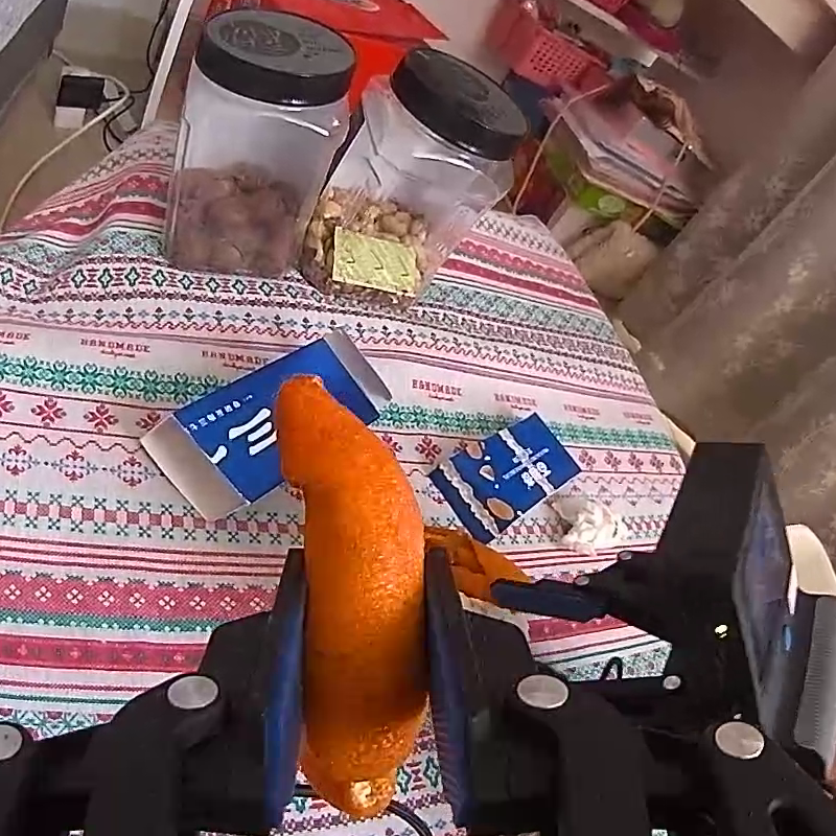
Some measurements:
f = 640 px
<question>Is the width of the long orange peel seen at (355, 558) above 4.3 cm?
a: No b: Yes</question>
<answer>a: No</answer>
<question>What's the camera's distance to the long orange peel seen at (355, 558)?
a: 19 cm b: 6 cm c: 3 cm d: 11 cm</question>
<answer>d: 11 cm</answer>
